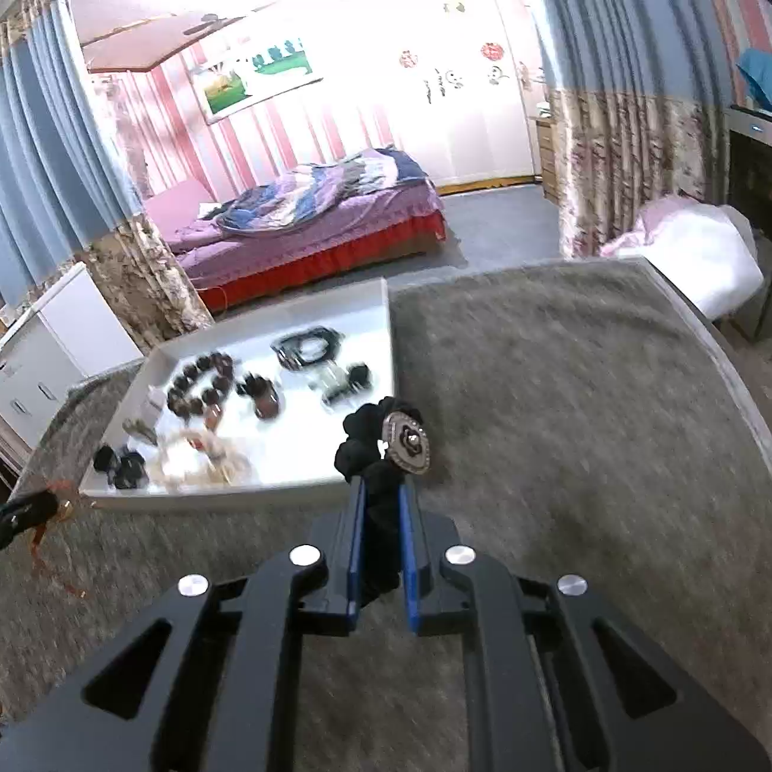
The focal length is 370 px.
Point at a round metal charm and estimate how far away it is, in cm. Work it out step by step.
Pixel: (403, 432)
Edges: (396, 410), (416, 474)
Span in pixels = √((416 − 396)² + (474 − 410)²) = 67 px
Real span ≈ 2.5 cm
Distance = focal length × real span / span in pixels = 370 × 2.5 / 67 = 13.8 cm
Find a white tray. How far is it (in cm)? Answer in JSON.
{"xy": [291, 451], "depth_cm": 28.6}
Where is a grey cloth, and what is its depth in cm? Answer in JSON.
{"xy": [598, 443], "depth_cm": 21.7}
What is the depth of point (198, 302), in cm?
156.3
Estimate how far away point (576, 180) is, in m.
1.130
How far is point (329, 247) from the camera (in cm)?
206.2
